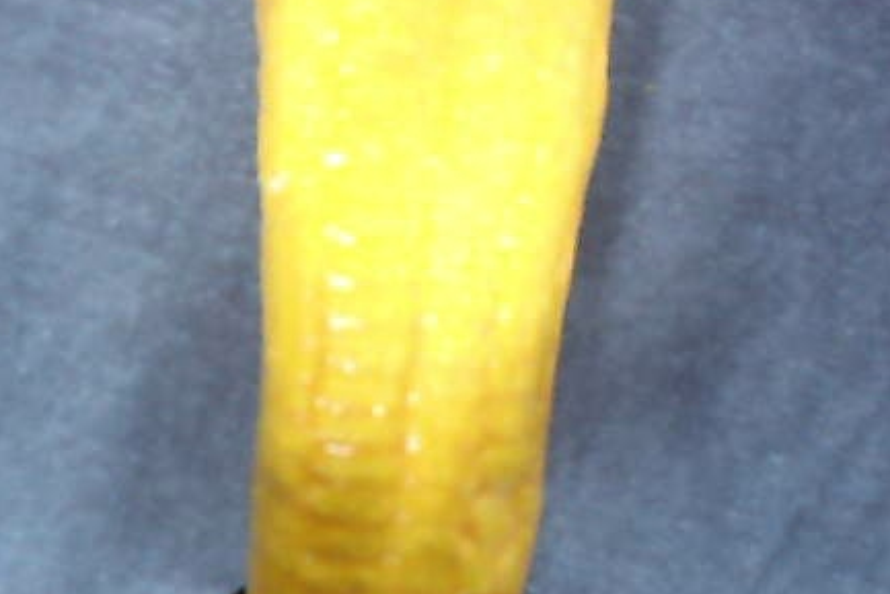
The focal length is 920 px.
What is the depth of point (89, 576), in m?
0.142
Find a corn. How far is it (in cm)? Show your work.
Pixel: (414, 354)
Opposite edges: (259, 413), (549, 416)
Size in the image = sqrt((549 - 259)^2 + (416 - 413)^2) = 290 px
Real size: about 3.3 cm
Distance from the camera = focal length * real size / size in the image = 920 * 3.3 / 290 = 10.5 cm
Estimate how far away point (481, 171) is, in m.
0.096
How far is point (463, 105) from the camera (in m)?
0.095
